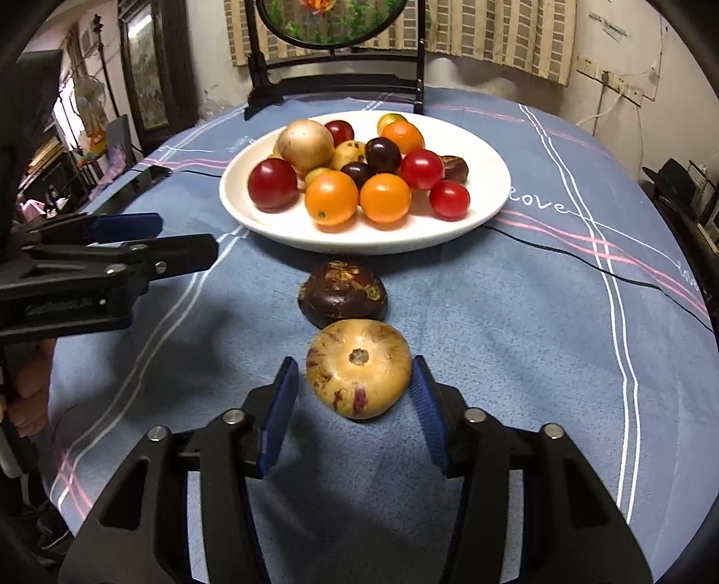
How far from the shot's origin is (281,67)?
416 millimetres

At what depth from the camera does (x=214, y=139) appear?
38.5cm

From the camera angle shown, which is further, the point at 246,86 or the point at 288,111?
the point at 246,86

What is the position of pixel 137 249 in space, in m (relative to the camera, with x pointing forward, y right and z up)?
(0.080, -0.083, 0.017)

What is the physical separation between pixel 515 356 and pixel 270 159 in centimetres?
21.9

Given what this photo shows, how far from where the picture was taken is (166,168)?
1.073 feet

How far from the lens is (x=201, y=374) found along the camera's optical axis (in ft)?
0.446

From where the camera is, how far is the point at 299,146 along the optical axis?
0.618 ft

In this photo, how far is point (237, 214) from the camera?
0.170m

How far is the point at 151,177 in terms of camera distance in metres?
0.314

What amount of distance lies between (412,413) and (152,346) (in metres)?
0.168

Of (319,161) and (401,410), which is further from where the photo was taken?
(319,161)

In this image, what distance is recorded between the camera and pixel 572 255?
6.66 inches

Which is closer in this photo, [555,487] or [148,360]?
[555,487]

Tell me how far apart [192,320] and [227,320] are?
28mm

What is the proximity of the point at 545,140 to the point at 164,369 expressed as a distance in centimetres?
53.7

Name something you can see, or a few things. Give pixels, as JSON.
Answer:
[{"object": "black cable", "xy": [584, 264]}, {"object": "white plate", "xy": [252, 215]}]

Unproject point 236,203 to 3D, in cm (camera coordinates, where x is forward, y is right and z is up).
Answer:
(19.8, -9.5, 7.2)
